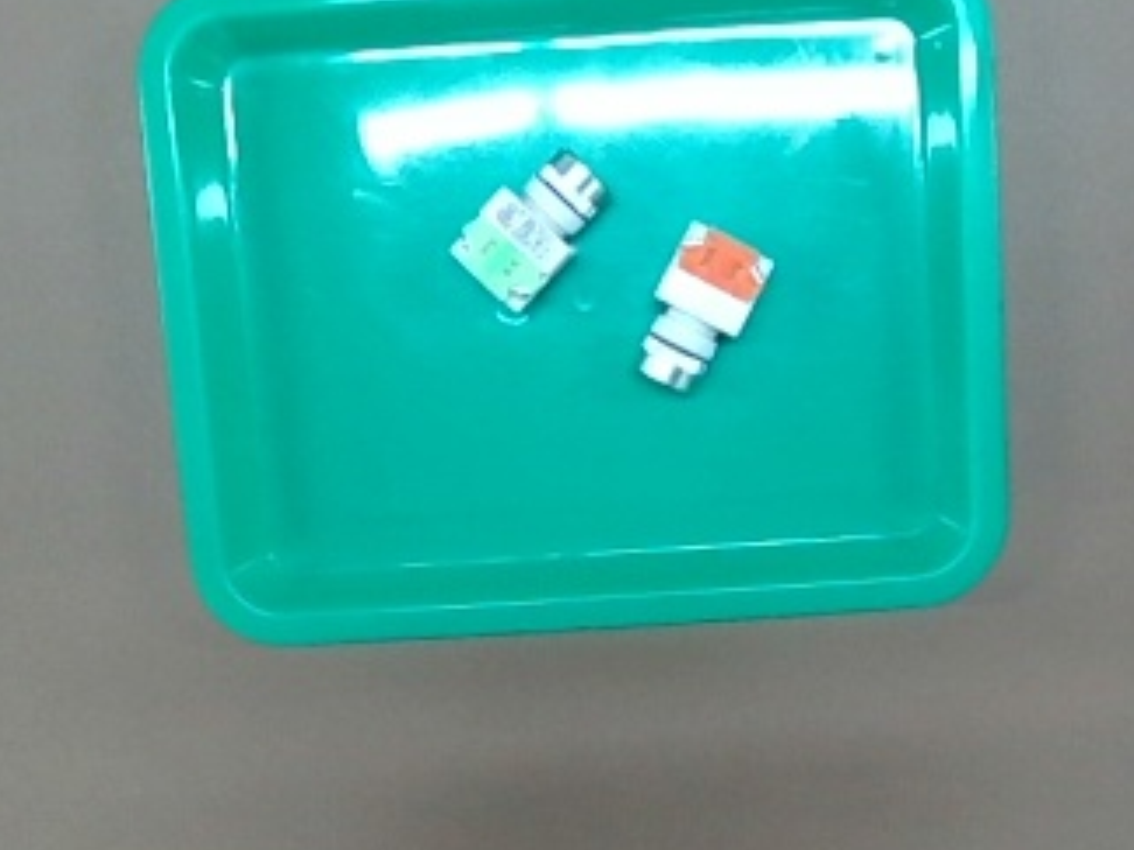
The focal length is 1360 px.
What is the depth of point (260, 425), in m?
0.567
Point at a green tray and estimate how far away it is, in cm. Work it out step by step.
Location: (418, 459)
Edges: (166, 319), (997, 264)
Apparent size = sqrt((997 - 166)**2 + (319 - 264)**2) = 833 px
True size ~ 32.9 cm
Depth = focal length * true size / apparent size = 1360 * 32.9 / 833 = 53.7 cm
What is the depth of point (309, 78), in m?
0.551
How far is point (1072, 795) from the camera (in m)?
0.593
